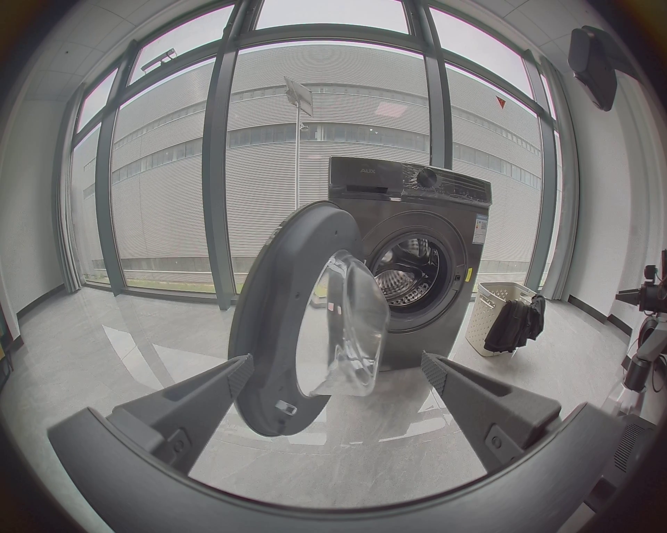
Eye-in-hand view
Give me the range from the camera to the point at (x=333, y=262).
From the lens, the point at (x=333, y=262) is about 30 centimetres away.

Give me the range from the camera to the point at (x=187, y=172).
From the lens, the point at (x=187, y=172) is about 97 centimetres away.

Give me the range from the camera to the point at (x=434, y=301).
From the lens, the point at (x=434, y=301) is about 63 centimetres away.

Give me the range from the camera to the point at (x=468, y=315).
From the lens, the point at (x=468, y=315) is about 114 centimetres away.

